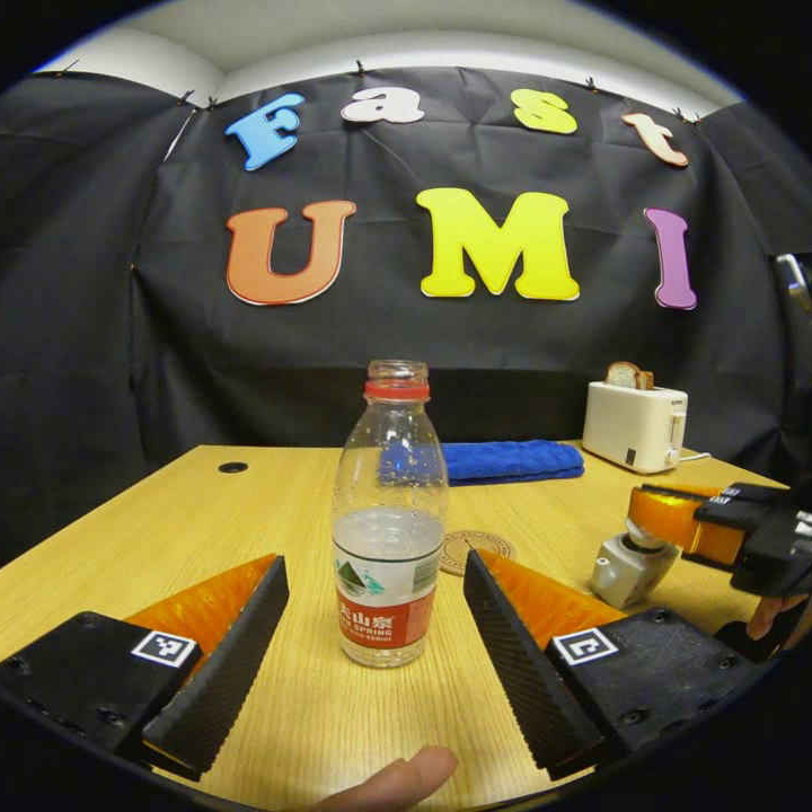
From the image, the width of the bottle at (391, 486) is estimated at 5.0 cm.
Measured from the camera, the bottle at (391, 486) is 14.6 cm away.
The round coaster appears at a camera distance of 34.2 cm.
